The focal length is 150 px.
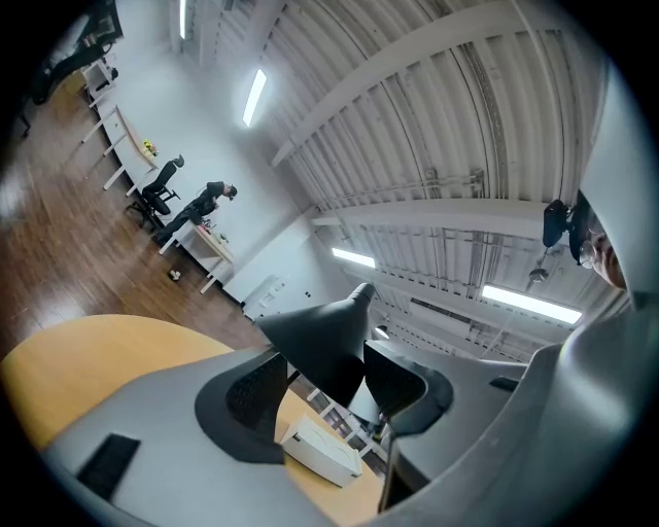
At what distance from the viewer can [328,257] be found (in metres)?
4.37

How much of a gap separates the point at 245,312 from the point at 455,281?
161.73 inches

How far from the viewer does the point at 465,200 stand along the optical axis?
1.29m

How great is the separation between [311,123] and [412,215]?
71.20 inches

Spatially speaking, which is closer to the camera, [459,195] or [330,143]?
[459,195]

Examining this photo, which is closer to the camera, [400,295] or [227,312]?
[227,312]

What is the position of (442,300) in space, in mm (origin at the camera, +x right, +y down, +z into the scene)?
(2138, 734, 2477)

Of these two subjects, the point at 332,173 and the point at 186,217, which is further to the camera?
the point at 332,173

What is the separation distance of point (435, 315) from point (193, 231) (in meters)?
5.21

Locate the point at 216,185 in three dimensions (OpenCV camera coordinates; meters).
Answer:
(-1.781, -1.207, 2.033)

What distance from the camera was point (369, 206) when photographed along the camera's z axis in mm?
2441

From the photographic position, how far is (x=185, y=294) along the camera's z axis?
1.64 m

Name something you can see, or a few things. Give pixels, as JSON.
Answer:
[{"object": "shade", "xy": [324, 336]}]

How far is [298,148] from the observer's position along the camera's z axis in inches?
91.86

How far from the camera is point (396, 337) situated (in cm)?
544.8

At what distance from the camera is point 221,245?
2.54 meters

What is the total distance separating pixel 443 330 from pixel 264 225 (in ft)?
16.96

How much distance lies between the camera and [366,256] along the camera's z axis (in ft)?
8.82
